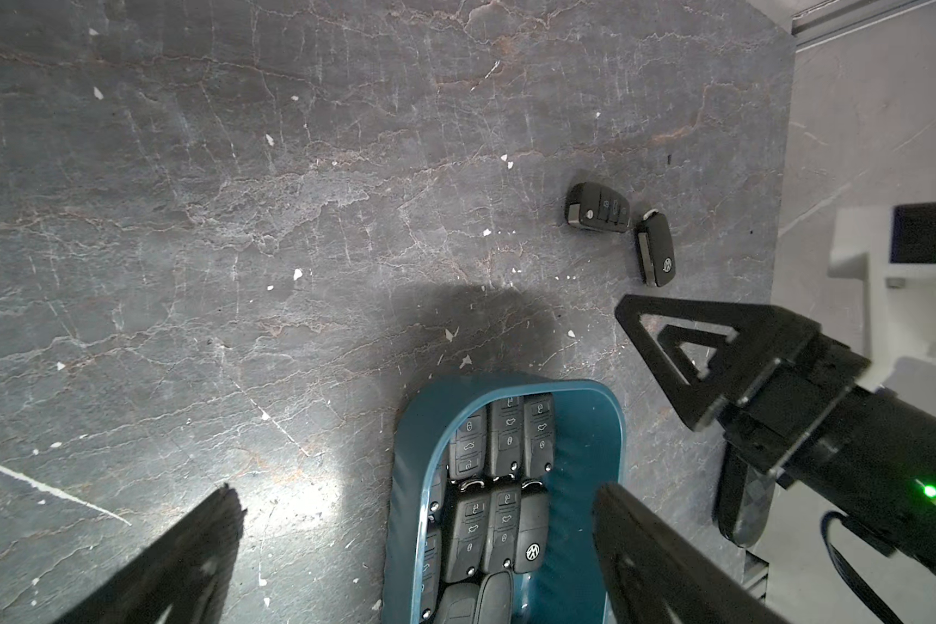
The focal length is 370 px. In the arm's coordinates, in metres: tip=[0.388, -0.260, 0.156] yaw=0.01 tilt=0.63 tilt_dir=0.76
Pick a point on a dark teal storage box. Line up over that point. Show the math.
Dark teal storage box: at (561, 596)
Going straight down, the gripper lands at: (306, 385)
Offset right in the image ≈ 0.192 m
Offset up in the image ≈ -0.180 m
Image right, in the arm's axes = (cos(yaw), sin(yaw)) = (cos(0.01), sin(0.01)) = (1.000, 0.010)
Image up, in the arm's axes = (-sin(yaw), cos(yaw)) = (-0.010, 1.000)
Move = offset right × image right + offset up × image up = 0.192 × (1.000, 0.010) + (-0.180) × (-0.010, 1.000) = (0.194, -0.178) m
New position = tip + move = (0.388, -0.260) + (0.194, -0.178) = (0.582, -0.438) m
Length of the move = √(0.194² + (-0.178)²) = 0.263 m
Lined up before the move (within 0.02 m)? 0.263 ≥ 0.02, so no
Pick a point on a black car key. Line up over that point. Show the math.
Black car key: at (539, 408)
Going straight down, the gripper lands at: (306, 385)
Offset right in the image ≈ 0.170 m
Offset up in the image ≈ -0.034 m
Image right, in the arm's axes = (cos(yaw), sin(yaw)) = (cos(0.01), sin(0.01)) = (1.000, 0.010)
Image up, in the arm's axes = (-sin(yaw), cos(yaw)) = (-0.010, 1.000)
Move = offset right × image right + offset up × image up = 0.170 × (1.000, 0.010) + (-0.034) × (-0.010, 1.000) = (0.170, -0.032) m
New position = tip + move = (0.388, -0.260) + (0.170, -0.032) = (0.558, -0.292) m
Length of the move = √(0.170² + (-0.032)²) = 0.173 m
Lined up before the move (within 0.02 m)? 0.173 ≥ 0.02, so no
